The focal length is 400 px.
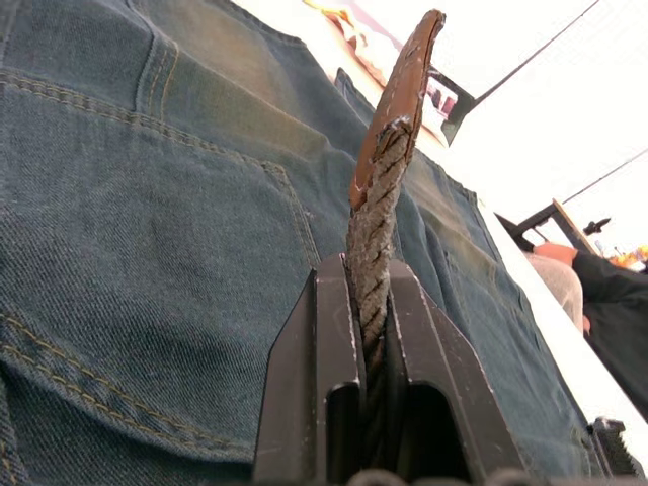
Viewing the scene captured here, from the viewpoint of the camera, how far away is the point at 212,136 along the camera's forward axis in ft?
0.76

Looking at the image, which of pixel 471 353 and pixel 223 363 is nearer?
pixel 471 353

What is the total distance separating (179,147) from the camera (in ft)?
0.67

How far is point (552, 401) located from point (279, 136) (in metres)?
0.32

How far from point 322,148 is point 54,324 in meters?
0.23

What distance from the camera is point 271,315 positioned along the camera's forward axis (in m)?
0.17

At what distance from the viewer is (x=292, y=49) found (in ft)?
1.30

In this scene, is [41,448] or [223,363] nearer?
[41,448]

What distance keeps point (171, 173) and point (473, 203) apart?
19.43 inches

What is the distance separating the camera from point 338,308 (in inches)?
2.65

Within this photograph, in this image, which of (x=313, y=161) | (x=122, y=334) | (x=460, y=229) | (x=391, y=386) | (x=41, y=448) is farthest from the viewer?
(x=460, y=229)

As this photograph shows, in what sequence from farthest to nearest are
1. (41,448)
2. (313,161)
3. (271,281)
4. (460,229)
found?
1. (460,229)
2. (313,161)
3. (271,281)
4. (41,448)

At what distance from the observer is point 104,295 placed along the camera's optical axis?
0.13 m

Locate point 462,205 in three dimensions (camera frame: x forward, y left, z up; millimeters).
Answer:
(533, -189, 47)

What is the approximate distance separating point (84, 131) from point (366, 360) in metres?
0.16

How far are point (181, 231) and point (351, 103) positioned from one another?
326mm

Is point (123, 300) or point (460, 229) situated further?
point (460, 229)

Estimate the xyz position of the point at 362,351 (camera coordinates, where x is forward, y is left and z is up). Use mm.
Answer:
(63, -6, -18)

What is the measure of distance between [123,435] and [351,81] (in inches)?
17.73

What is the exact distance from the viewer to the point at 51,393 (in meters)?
0.10

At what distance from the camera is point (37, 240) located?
0.12 m

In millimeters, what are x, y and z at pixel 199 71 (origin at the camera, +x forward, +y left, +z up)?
(245, 76, 105)

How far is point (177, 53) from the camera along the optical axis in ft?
0.78
